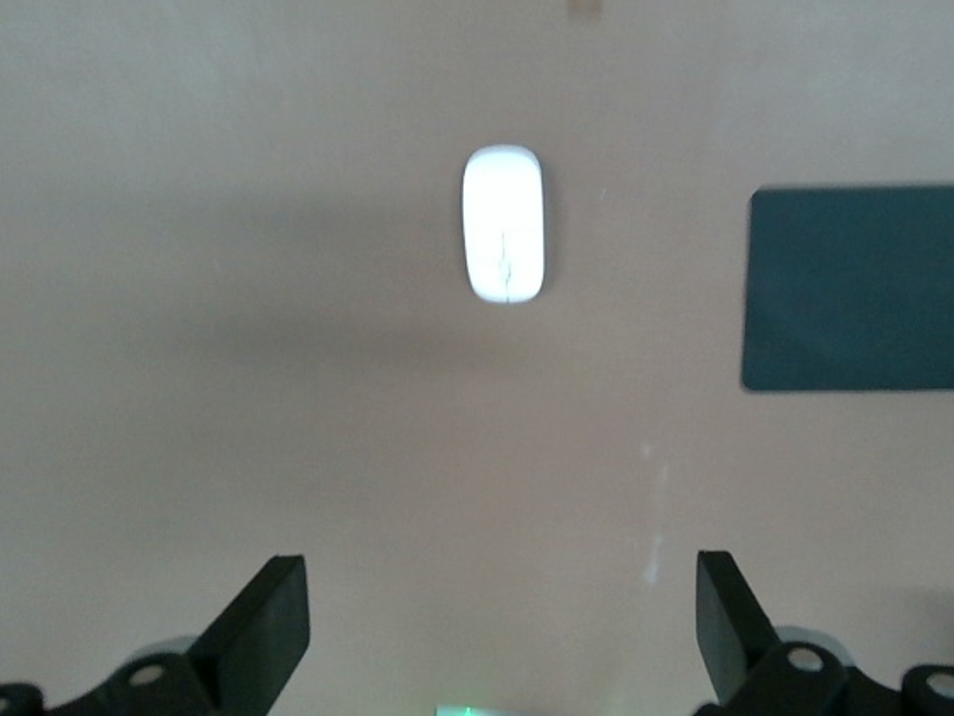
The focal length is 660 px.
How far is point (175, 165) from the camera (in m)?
0.49
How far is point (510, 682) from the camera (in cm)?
63.5
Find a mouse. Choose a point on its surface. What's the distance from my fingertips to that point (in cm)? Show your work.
Where the fingertips would meet: at (505, 564), depth ~ 16.4 cm
Mouse: at (501, 177), depth ~ 47.6 cm
Forward = object depth - fingertip depth = 47.6 - 16.4 = 31.2 cm
Right of the fingertips ~ -2.2 cm
Down from the fingertips ~ -16.3 cm
Total distance = sqrt(forward**2 + right**2 + down**2) = sqrt(31.2**2 + (-2.2)**2 + (-16.3)**2) = 35.3 cm
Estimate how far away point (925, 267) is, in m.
0.49
